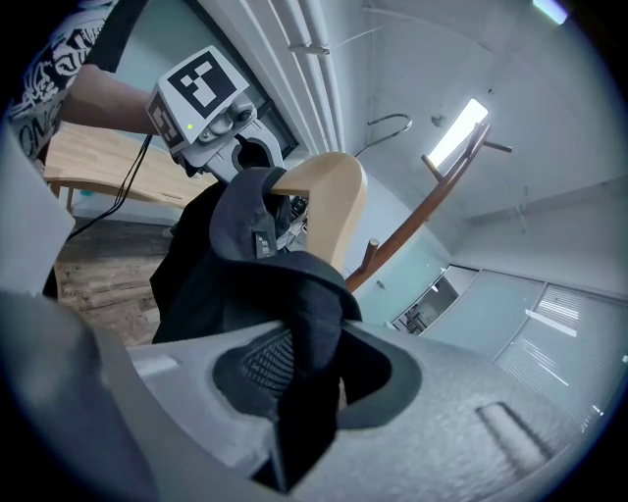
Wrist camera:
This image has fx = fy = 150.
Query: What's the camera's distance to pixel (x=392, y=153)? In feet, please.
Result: 8.7 ft or so.
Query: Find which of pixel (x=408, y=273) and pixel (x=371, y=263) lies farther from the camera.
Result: My answer is pixel (x=408, y=273).
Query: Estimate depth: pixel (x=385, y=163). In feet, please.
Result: It's roughly 8.9 ft from the lens.
